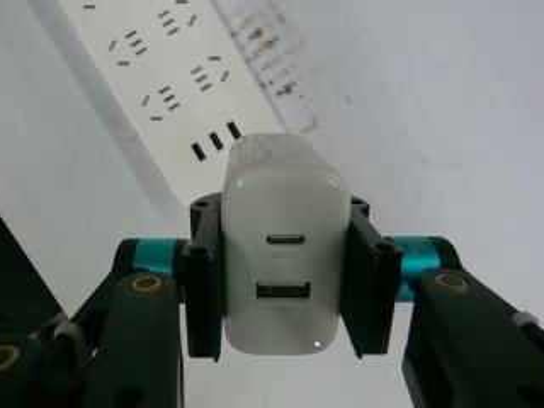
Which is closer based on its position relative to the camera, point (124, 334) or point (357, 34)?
point (124, 334)

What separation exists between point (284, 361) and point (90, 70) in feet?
0.89

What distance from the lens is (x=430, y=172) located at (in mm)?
295

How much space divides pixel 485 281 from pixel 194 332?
0.29m

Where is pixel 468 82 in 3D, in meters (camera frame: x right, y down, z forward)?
(0.146, -0.091, 0.290)

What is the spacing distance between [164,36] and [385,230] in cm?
21.4

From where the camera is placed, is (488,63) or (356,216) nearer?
(356,216)

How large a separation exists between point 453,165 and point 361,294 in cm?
24.4

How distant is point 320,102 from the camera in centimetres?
28.1

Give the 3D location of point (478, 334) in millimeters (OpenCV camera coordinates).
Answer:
(33, 21, 62)

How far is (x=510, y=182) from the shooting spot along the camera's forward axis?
0.30 metres

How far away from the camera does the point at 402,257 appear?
81 mm

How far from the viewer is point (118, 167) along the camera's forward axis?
0.27m

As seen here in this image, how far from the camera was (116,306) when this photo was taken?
0.06 meters

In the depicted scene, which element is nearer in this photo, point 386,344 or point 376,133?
point 386,344

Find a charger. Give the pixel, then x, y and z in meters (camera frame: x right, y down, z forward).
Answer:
(284, 255), at (0.003, 0.013, 0.092)

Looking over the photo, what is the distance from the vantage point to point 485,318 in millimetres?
65

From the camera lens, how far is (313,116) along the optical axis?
0.28 m
